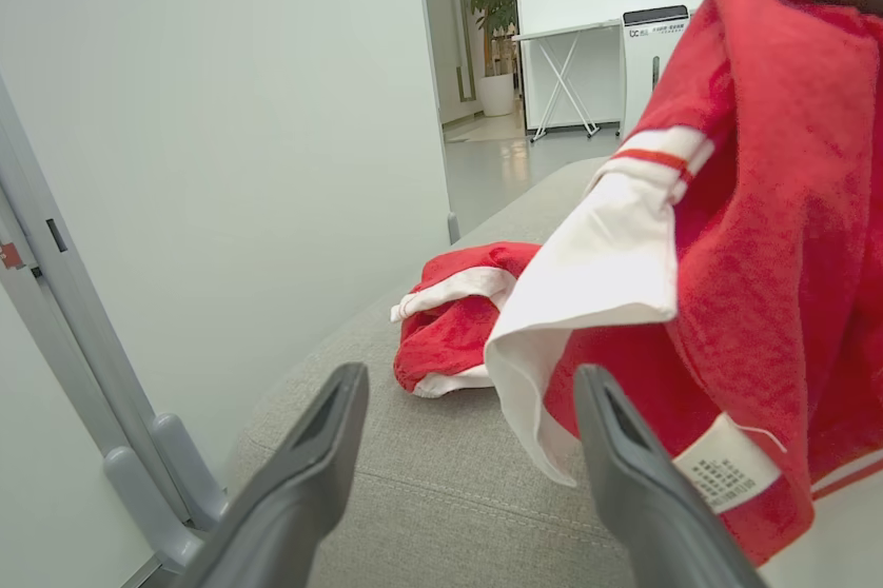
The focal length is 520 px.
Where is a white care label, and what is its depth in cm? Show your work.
Pixel: (724, 470)
Endpoints: (697, 439), (753, 496)
Span in the image = √((753 - 697)² + (496 - 439)²) = 80 px
Real span ≈ 2.3 cm
Distance from the camera = focal length · real span / span in the image = 520 · 2.3 / 80 = 14.9 cm
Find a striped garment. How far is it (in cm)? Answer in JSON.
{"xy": [815, 253], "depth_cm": 13.6}
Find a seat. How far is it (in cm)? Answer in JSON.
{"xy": [435, 540], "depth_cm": 34.1}
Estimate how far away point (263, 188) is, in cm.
78.6
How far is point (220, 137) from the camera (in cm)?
70.4
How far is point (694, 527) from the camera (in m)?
0.067
